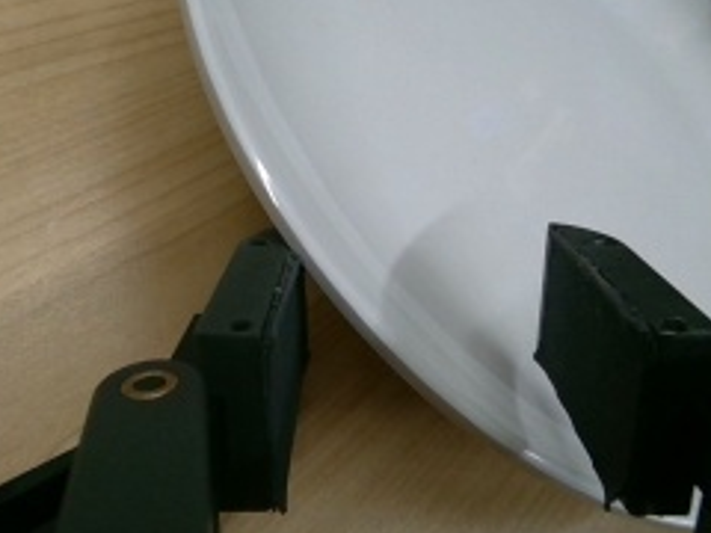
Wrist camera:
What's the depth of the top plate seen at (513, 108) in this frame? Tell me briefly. Approximately 177 millimeters.
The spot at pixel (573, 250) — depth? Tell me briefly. About 90 millimeters.
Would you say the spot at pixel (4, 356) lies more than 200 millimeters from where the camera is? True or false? false
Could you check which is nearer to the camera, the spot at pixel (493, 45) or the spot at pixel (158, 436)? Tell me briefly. the spot at pixel (158, 436)
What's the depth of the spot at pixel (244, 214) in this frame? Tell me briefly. About 138 millimeters from the camera.
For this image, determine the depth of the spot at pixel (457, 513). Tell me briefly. 132 millimeters from the camera.
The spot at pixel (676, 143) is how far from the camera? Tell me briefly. It's roughly 205 millimeters from the lens.
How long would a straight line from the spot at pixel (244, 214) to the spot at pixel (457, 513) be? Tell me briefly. About 76 millimeters.
